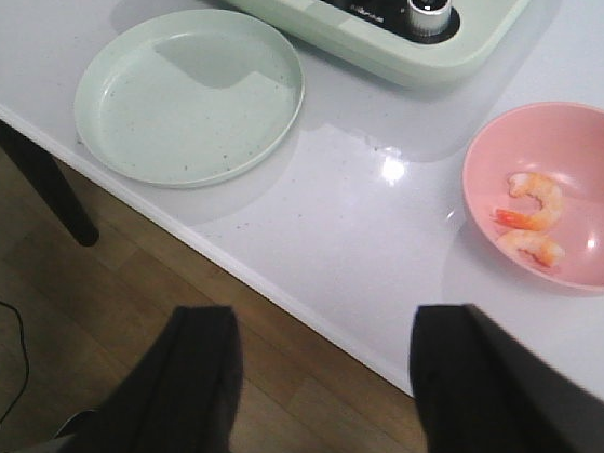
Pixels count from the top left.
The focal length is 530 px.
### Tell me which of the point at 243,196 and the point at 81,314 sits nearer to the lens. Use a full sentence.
In this photo, of the point at 243,196 and the point at 81,314, the one closer to the camera is the point at 243,196.

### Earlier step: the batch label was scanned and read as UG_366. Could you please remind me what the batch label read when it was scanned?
UG_366

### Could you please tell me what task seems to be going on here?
Possibly moving shrimp between dishes

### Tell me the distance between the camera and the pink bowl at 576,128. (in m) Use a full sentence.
Relative to the camera, the pink bowl at 576,128 sits at a depth of 0.356 metres.

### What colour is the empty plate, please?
Pale green

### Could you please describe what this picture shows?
A white table holds a pale green plate, a pink bowl with shrimp in it and part of a pale green appliance, with a brown wood-look floor below and two dark, blurry gripper fingers at the bottom edge.

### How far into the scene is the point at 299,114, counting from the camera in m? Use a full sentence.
The z-distance from the camera to the point at 299,114 is 0.434 metres.

